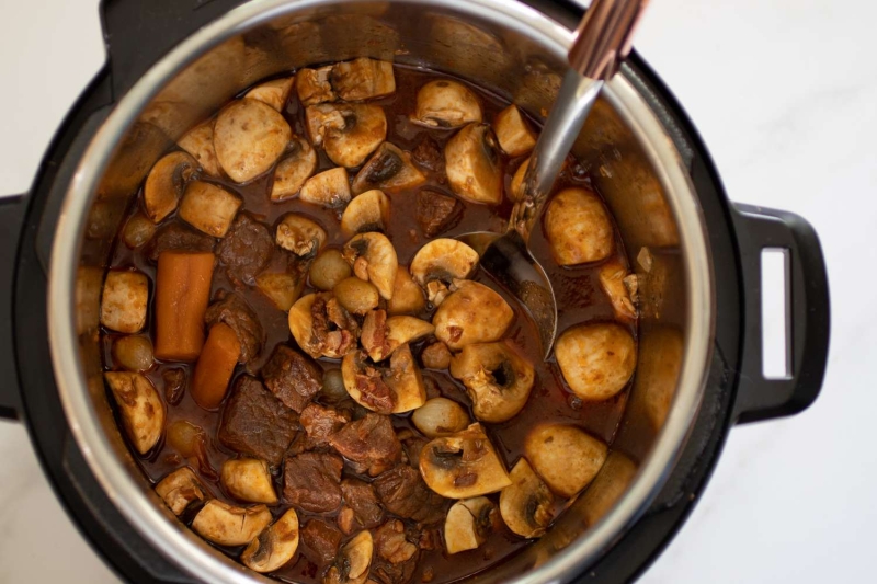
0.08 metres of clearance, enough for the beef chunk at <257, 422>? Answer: yes
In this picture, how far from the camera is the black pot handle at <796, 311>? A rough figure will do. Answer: approx. 42 centimetres
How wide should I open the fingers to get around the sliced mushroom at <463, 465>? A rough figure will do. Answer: approx. 3 centimetres
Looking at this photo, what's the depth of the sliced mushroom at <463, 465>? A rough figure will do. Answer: approx. 47 centimetres
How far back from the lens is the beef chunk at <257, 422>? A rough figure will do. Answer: approx. 47 centimetres
